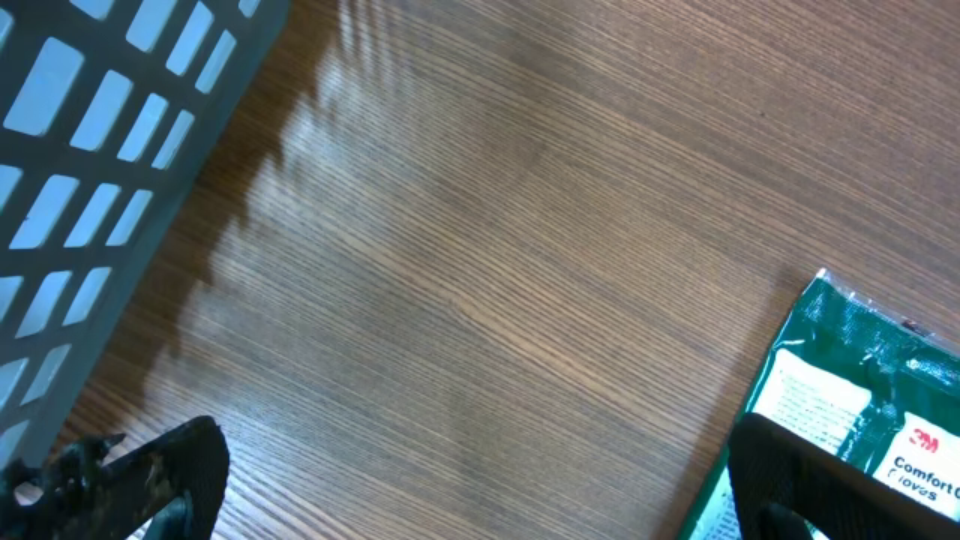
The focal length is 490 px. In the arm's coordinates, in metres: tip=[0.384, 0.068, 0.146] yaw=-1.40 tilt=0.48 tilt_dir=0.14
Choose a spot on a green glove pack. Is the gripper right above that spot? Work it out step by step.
Green glove pack: pixel (855, 387)
Where the gripper would land: (475, 342)
Error right in the picture: about 0.196 m
Error up in the picture: about -0.022 m
Picture right, in the arm's axes = (cos(yaw), sin(yaw)) = (cos(-1.40), sin(-1.40)) = (0.170, -0.985)
Picture up, in the arm's axes = (-sin(yaw), cos(yaw)) = (0.985, 0.170)
Move = error right * picture right + error up * picture up = 0.196 * (0.170, -0.985) + (-0.022) * (0.985, 0.170) = (0.012, -0.197) m
Goal = tip + move = (0.384, 0.068) + (0.012, -0.197) = (0.396, -0.129) m
Distance to move = sqrt(0.012^2 + (-0.197)^2) = 0.197 m
Lined up (within 0.02 m)? 0.197 >= 0.02, so no
